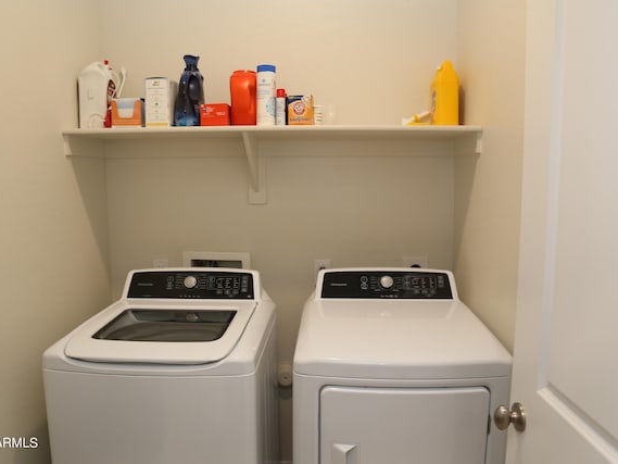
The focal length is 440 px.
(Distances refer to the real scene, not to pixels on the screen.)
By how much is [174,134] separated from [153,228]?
0.55 m

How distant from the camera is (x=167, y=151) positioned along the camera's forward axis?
2.11 meters

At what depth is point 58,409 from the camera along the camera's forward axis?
1356mm

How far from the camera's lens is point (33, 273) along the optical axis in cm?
158

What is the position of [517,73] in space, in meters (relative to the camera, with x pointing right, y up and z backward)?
(0.65, 0.49, -1.37)

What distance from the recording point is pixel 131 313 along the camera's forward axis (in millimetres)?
1723

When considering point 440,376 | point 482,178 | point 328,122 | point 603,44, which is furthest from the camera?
point 328,122

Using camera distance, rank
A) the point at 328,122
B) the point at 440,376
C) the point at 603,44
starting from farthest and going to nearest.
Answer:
the point at 328,122 → the point at 440,376 → the point at 603,44

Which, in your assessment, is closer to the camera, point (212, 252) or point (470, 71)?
point (470, 71)

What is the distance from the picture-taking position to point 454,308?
170 cm

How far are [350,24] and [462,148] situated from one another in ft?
2.52

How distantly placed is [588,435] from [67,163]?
1.91 meters

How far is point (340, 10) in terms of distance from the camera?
2.02m

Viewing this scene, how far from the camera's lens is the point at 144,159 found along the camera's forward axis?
6.95ft

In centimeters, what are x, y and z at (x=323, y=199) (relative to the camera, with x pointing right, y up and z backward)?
(7, 16, -211)

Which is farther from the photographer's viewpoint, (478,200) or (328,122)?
(328,122)

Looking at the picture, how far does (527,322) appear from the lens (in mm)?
999

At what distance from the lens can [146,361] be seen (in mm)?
1304

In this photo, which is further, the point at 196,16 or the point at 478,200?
the point at 196,16

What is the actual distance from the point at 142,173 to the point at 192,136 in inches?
14.0

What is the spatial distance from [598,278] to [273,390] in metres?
1.30

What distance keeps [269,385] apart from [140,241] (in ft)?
3.31

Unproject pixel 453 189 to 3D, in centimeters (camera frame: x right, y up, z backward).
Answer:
(68, 20, -207)
